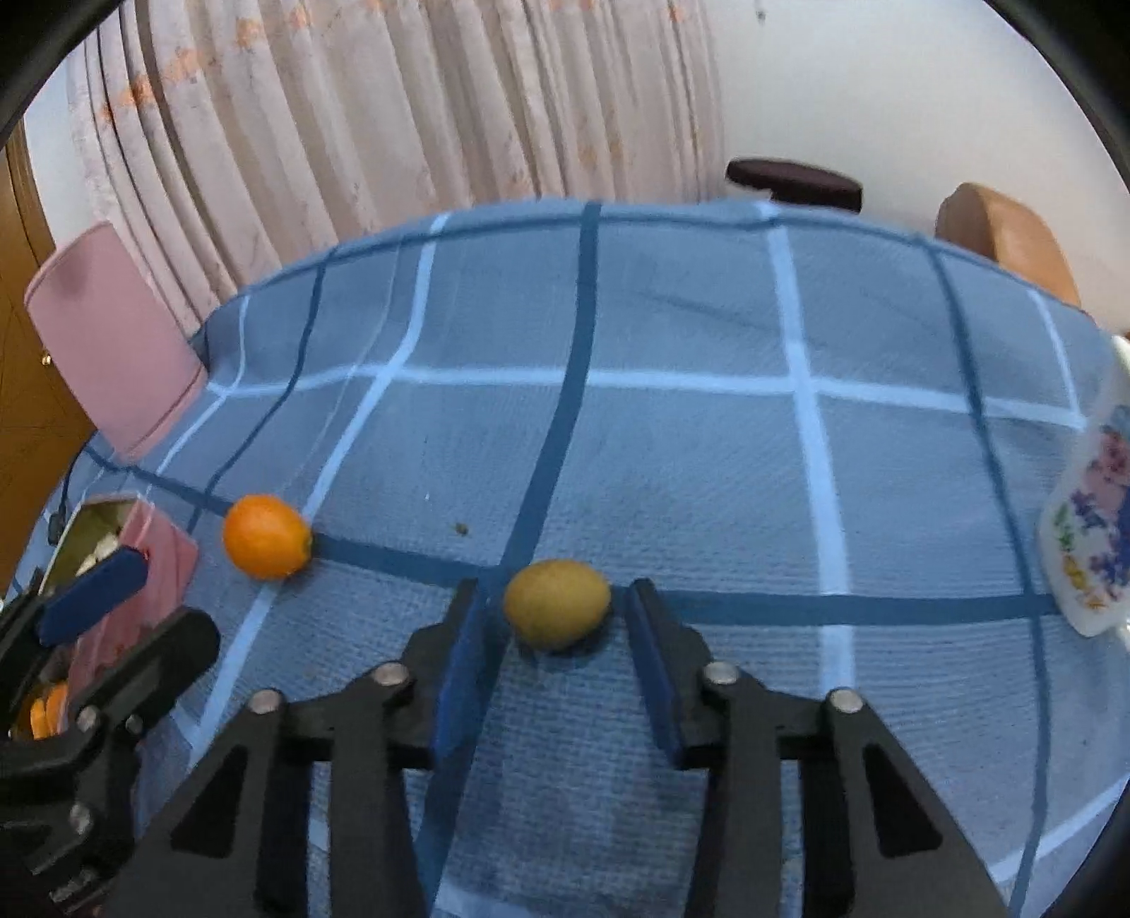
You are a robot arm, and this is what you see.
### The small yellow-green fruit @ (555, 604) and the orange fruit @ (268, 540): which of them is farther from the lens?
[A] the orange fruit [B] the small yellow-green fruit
[A]

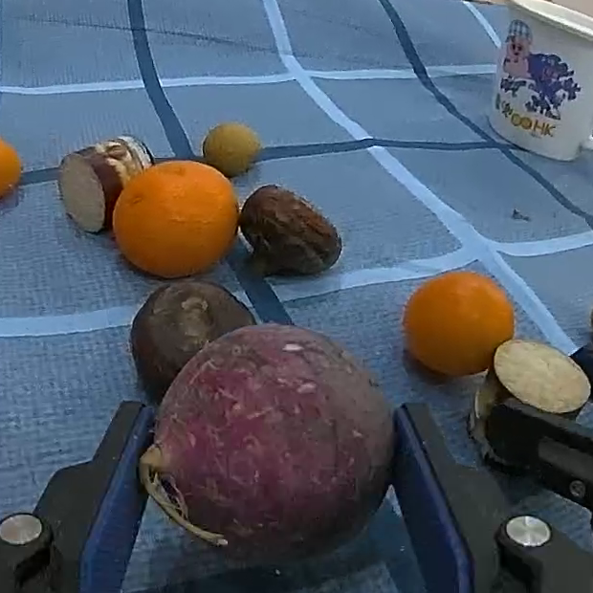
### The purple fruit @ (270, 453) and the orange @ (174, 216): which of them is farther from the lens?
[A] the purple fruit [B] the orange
[B]

